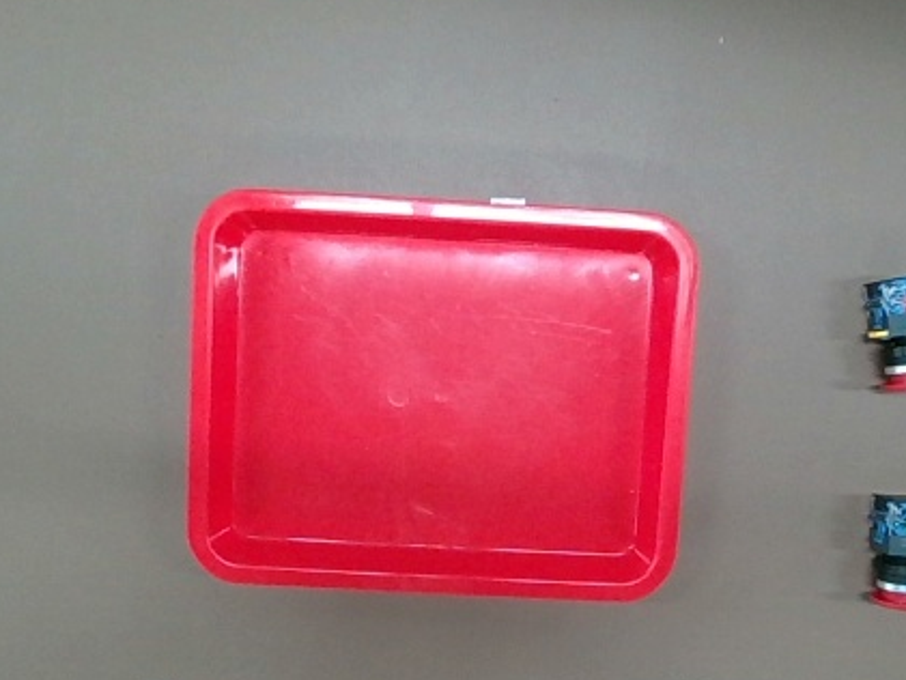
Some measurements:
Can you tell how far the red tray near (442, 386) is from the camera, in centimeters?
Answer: The camera is 58.7 cm from the red tray near (442, 386).
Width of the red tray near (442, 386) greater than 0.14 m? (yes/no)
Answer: yes
